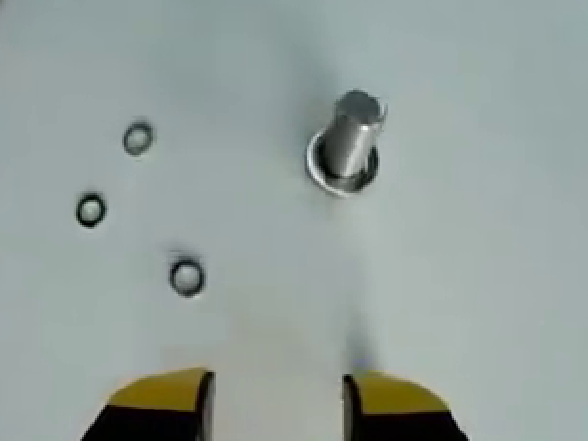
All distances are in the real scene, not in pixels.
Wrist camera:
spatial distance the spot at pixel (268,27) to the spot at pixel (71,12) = 5.7 in
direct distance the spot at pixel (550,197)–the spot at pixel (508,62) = 3.7 in
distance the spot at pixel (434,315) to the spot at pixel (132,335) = 5.8 in
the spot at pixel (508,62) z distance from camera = 9.0 in
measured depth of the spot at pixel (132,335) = 7.1 in
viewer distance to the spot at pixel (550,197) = 8.1 in
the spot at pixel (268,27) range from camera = 8.9 in
